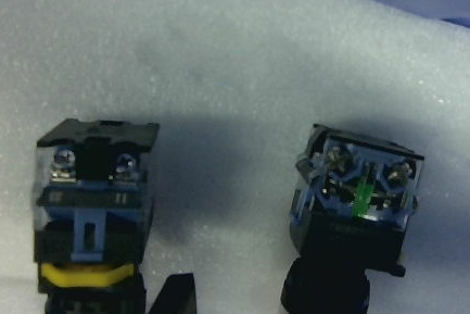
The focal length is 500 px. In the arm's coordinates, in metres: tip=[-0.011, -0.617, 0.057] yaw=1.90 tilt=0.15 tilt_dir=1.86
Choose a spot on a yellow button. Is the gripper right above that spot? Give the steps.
Yellow button: at (345, 222)
Spot straight below the gripper: (340, 284)
Error right in the picture: about 0.002 m
Error up in the picture: about 0.021 m
Picture right, in the arm's axes = (cos(yaw), sin(yaw)) = (cos(1.90), sin(1.90)) = (-0.323, 0.946)
Picture up, in the arm's axes = (-sin(yaw), cos(yaw)) = (-0.946, -0.323)
Move = error right * picture right + error up * picture up = 0.002 * (-0.323, 0.946) + 0.021 * (-0.946, -0.323) = (-0.021, -0.005) m
Goal = tip + move = (-0.011, -0.617) + (-0.021, -0.005) = (-0.032, -0.622) m
Distance to move = sqrt((-0.021)^2 + (-0.005)^2) = 0.022 m
Lined up (within 0.02 m)? 0.022 >= 0.02, so no
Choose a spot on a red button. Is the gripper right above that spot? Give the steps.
Red button: at (93, 233)
Spot straight below the gripper: (340, 284)
Error right in the picture: about -0.071 m
Error up in the picture: about 0.026 m
Picture right, in the arm's axes = (cos(yaw), sin(yaw)) = (cos(1.90), sin(1.90)) = (-0.323, 0.946)
Picture up, in the arm's axes = (-sin(yaw), cos(yaw)) = (-0.946, -0.323)
Move = error right * picture right + error up * picture up = -0.071 * (-0.323, 0.946) + 0.026 * (-0.946, -0.323) = (-0.002, -0.076) m
Goal = tip + move = (-0.011, -0.617) + (-0.002, -0.076) = (-0.013, -0.693) m
Distance to move = sqrt((-0.002)^2 + (-0.076)^2) = 0.076 m
Lined up (within 0.02 m)? 0.076 >= 0.02, so no
